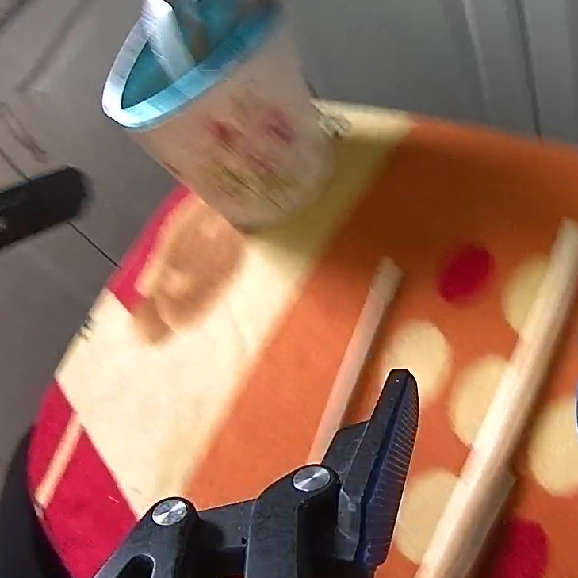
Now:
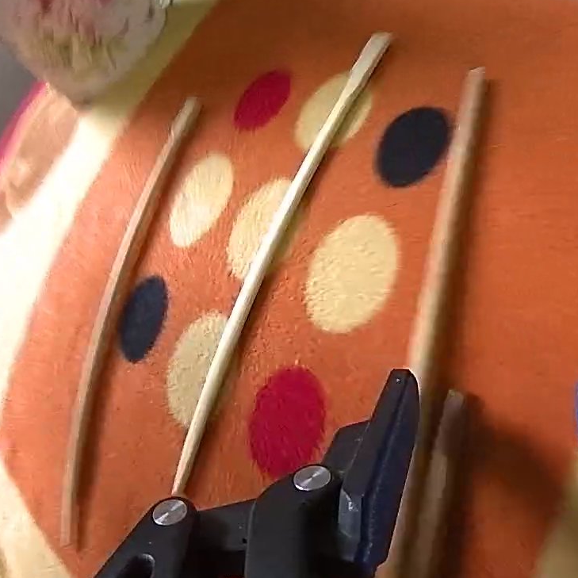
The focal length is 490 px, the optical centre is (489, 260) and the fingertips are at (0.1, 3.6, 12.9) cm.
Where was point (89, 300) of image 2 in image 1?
[289, 438]
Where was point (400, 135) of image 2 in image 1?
out of view
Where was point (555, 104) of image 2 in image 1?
out of view
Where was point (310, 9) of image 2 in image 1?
[491, 180]
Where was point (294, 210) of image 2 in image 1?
[517, 391]
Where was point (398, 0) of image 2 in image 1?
out of view
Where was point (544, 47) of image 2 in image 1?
out of view
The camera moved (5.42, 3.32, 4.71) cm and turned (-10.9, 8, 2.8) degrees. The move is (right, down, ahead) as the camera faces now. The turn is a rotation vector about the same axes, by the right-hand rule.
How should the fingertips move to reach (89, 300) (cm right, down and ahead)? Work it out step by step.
Match in image 1: (289, 438)
Lens distortion: too large to triangulate
Depth by eye ~ 16.1 cm
Right of the camera ~ -17.6 cm
Down from the camera ~ 1.7 cm
From the fingertips = (right, down, depth) - fingertips = (-17.6, 1.7, 16.1) - (0.1, 3.6, 12.9) = (-17.7, -1.9, 3.2) cm
Between the fingers? no
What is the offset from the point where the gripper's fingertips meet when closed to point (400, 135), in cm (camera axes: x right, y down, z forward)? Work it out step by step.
Match in image 1: out of view, so can't triangulate
Depth by eye ~ 17.8 cm
Right of the camera ~ -3.4 cm
Down from the camera ~ -4.7 cm
From the fingertips = (right, down, depth) - fingertips = (-3.4, -4.7, 17.8) - (0.1, 3.6, 12.9) = (-3.5, -8.3, 4.9) cm
Between the fingers? no
